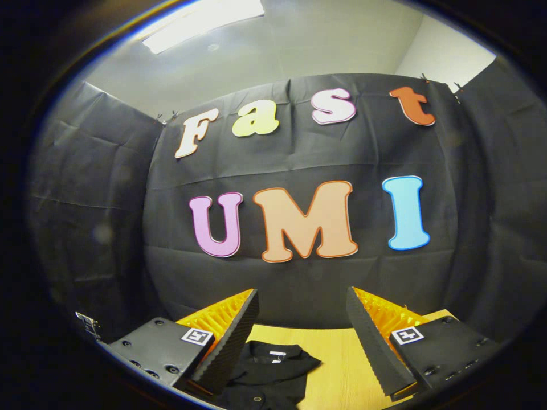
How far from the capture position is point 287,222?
0.650 meters

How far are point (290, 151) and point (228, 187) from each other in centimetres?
28.7

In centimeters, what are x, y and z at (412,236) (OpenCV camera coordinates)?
(47.8, 11.4, 51.4)

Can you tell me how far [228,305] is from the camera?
0.347ft

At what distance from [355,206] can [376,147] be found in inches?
10.81

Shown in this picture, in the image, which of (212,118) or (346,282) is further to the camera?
(212,118)

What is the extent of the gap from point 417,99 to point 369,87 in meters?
0.256

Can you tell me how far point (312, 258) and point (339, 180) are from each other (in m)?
0.323

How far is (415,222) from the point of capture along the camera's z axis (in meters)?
0.518

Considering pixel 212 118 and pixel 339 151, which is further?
pixel 212 118

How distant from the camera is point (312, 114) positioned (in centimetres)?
69.1

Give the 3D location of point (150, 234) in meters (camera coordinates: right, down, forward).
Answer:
(-0.667, 0.155, 0.831)

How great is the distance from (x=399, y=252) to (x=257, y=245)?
51.0 cm

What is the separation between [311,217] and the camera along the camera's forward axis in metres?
0.629

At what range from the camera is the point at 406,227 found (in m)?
0.525

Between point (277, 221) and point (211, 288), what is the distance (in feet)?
1.420

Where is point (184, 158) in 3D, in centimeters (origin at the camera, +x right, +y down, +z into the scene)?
(-44.7, -26.8, 83.6)

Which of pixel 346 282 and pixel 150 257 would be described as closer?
pixel 346 282

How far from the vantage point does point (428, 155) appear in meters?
0.537

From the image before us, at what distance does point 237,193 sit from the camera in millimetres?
710

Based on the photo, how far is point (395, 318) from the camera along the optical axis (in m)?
0.069
